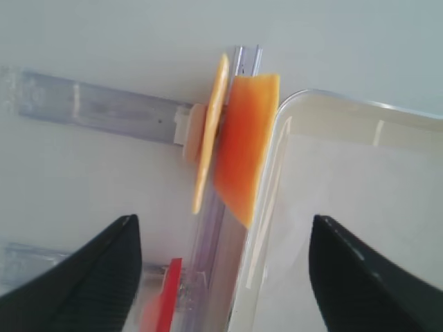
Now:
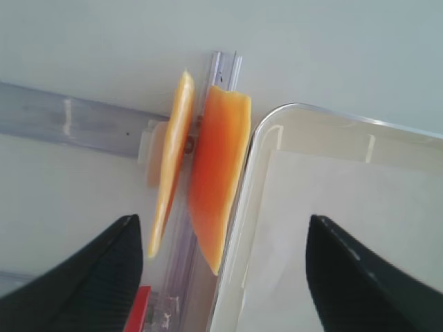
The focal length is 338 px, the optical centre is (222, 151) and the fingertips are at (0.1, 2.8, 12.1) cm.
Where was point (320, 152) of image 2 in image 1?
[332, 135]
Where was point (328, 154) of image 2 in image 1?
[340, 137]
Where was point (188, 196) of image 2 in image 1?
[215, 177]
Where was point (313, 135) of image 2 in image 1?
[327, 119]
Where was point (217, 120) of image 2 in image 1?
[243, 103]
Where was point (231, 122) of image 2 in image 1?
[260, 98]
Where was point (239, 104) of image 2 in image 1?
[268, 83]
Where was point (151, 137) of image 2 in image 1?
[188, 117]
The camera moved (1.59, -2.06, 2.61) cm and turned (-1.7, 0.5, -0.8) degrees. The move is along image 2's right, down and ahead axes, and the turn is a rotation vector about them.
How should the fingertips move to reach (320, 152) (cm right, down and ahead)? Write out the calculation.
Same point in image 1: (332, 135)
Lens distortion: small
Without the rotation = (332, 135) rotated by (1.7, -0.5, 0.8) degrees = (329, 127)
Disparity in y = 127 - 152 = -25 px
Pixels from centre = 127 - 151 = -24 px
Depth = (focal length · move down - pixels from centre · move ahead) / disparity = (338 · (-2.06) - (-24) · 2.61) / (-25) = (-696.28 - (-62.64)) / (-25) = -633.64 / (-25) = 25.3 cm
Right of the camera = (x - centre x) · depth / focal length = (320 - 222) · 25.3 / 338 = 7.3 cm
Down from the camera = (y - centre y) · depth / focal length = (152 - 151) · 25.3 / 338 = 0.1 cm
From the fingertips = (right, down, depth) - fingertips = (7.3, 0.1, 25.3) - (0.1, 2.8, 12.1) = (7.2, -2.7, 13.2) cm
Between the fingers? no
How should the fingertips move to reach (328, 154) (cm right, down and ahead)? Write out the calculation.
Same point in image 1: (340, 137)
Lens distortion: small
Without the rotation = (340, 137) rotated by (1.7, -0.5, 0.8) degrees = (337, 129)
Disparity in y = 129 - 154 = -25 px
Pixels from centre = 129 - 151 = -22 px
Depth = (focal length · move down - pixels from centre · move ahead) / disparity = (338 · (-2.06) - (-22) · 2.61) / (-25) = (-696.28 - (-57.42)) / (-25) = -638.86 / (-25) = 25.6 cm
Right of the camera = (x - centre x) · depth / focal length = (328 - 222) · 25.6 / 338 = 8.0 cm
Down from the camera = (y - centre y) · depth / focal length = (154 - 151) · 25.6 / 338 = 0.2 cm
From the fingertips = (right, down, depth) - fingertips = (8.0, 0.2, 25.6) - (0.1, 2.8, 12.1) = (7.9, -2.6, 13.5) cm
Between the fingers? no
